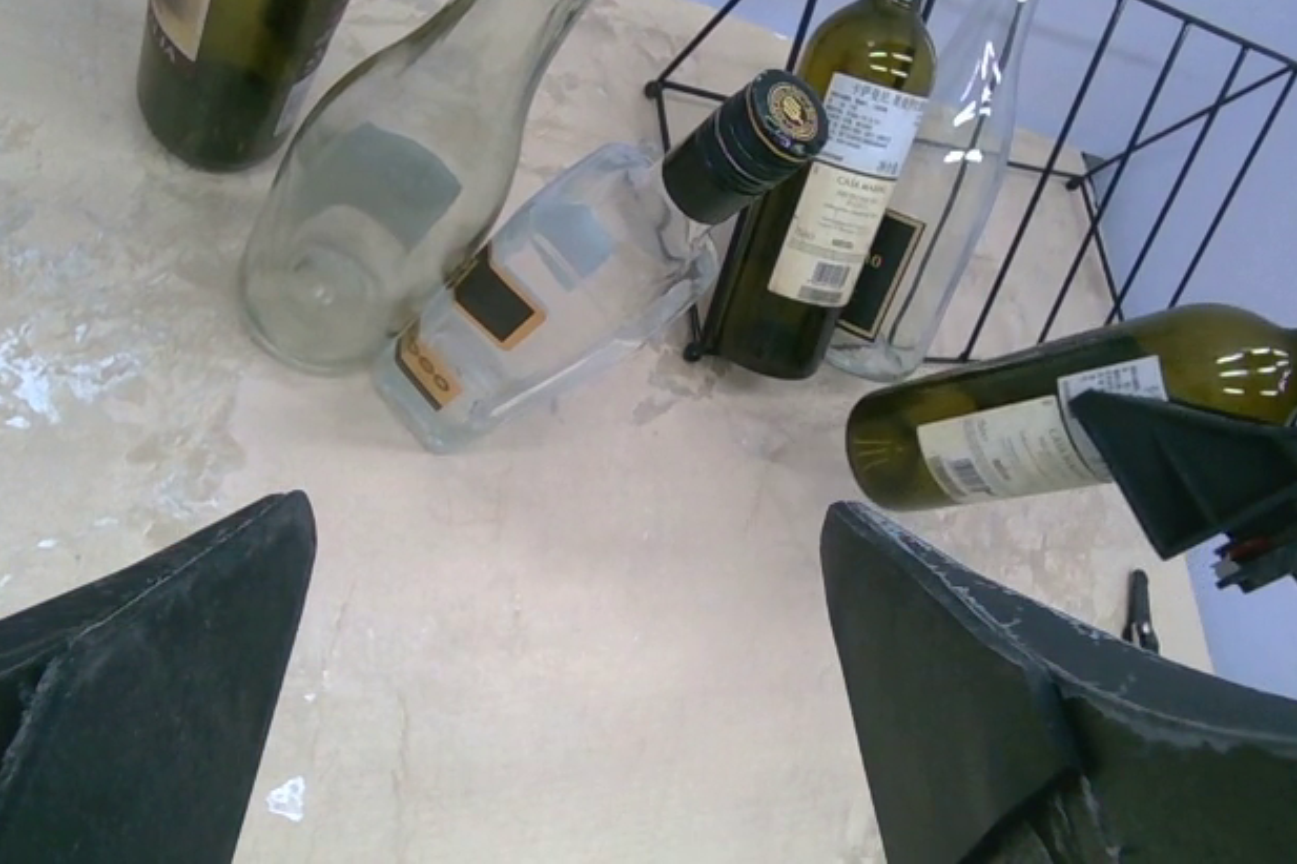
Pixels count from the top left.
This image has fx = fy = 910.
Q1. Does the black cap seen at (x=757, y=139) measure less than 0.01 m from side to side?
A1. No.

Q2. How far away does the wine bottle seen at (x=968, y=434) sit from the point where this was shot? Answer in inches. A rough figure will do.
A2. 18 in.

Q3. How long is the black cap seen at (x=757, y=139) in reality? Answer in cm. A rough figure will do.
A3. 5 cm.

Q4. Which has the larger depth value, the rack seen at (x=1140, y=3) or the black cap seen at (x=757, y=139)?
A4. The rack.

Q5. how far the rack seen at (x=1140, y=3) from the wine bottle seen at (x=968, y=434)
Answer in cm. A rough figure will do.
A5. 51 cm.

